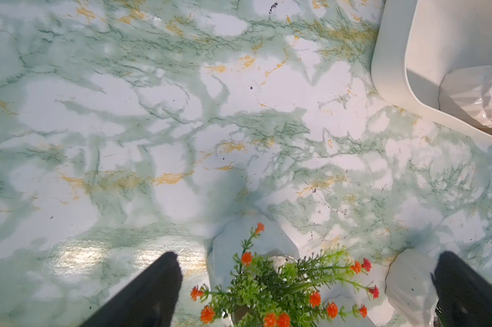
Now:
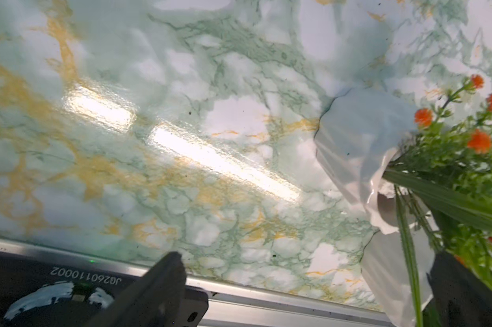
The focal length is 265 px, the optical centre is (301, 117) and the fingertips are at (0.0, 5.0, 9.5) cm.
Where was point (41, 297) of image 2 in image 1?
out of view
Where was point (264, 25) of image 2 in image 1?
[131, 219]
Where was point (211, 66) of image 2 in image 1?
[97, 266]
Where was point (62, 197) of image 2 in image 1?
out of view
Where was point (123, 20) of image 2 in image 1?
[17, 270]
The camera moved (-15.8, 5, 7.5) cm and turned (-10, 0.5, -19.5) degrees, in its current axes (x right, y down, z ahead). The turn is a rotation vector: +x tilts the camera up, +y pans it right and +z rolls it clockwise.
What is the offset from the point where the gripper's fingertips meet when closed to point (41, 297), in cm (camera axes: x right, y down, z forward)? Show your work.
In image 1: out of view, so can't triangulate
Depth ~ 17.7 cm
Right of the camera ~ -17.4 cm
Down from the camera ~ 11.4 cm
Offset = (right, down, depth) - fingertips = (-17.4, 11.4, 17.7) - (0.0, 5.0, 9.5) = (-17.4, 6.4, 8.2) cm
Would closing now pinch that exact spot? no
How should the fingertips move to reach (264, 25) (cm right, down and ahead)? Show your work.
In image 1: (131, 219)
Lens distortion: small
Corrected for the turn = (131, 219) rotated by (10, -0.5, 19.5) degrees = (117, 110)
Parallax in x = 117 - 264 = -147 px
Pixels from centre = 117 - 301 = -184 px
Depth = (focal length * move right - pixels from centre * move ahead) / parallax = (265 * (-15.8) - (-184) * 7.5) / (-147) = (-4187 - (-1380)) / (-147) = -2807 / (-147) = 19.1 cm
Right of the camera ~ -2.7 cm
Down from the camera ~ -6.2 cm
Offset = (right, down, depth) - fingertips = (-2.7, -6.2, 19.1) - (0.0, 5.0, 9.5) = (-2.7, -11.2, 9.6) cm
Would closing now pinch that exact spot? no
